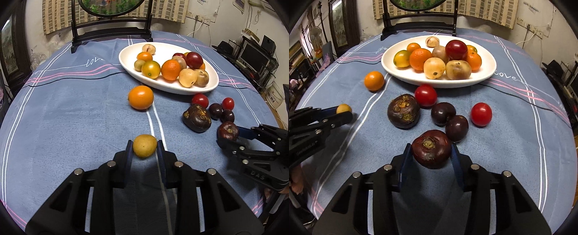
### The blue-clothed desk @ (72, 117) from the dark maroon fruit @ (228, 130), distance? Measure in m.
around 0.26 metres

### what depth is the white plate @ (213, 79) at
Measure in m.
around 0.23 metres

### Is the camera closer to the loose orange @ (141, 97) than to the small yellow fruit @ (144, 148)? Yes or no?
no

